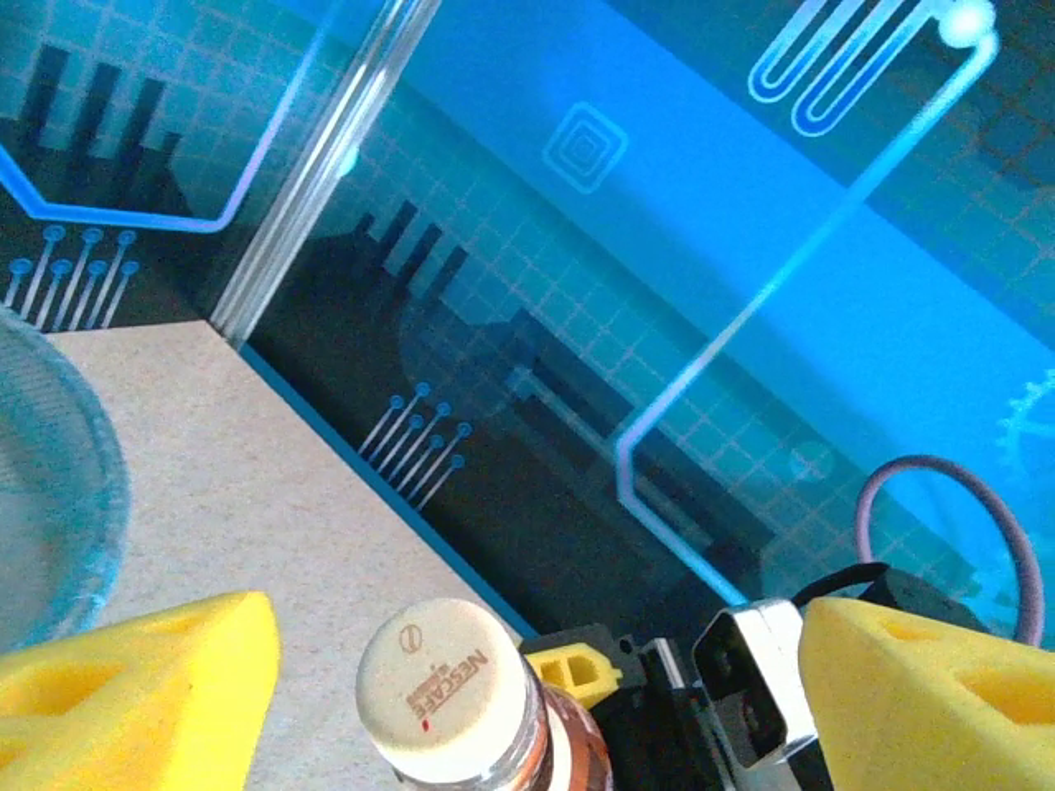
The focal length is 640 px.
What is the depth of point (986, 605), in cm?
63.0
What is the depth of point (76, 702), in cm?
7.1
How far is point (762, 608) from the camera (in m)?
0.206
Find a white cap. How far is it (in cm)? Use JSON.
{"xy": [440, 683], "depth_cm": 11.9}
